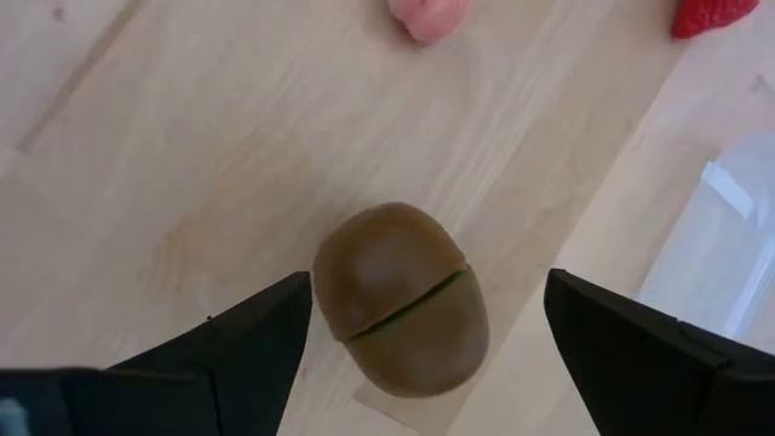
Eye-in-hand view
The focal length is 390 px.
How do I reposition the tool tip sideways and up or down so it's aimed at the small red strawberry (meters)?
right by 0.13 m and up by 0.08 m

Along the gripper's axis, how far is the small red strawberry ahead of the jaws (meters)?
0.11 m

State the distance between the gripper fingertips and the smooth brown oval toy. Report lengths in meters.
0.01 m

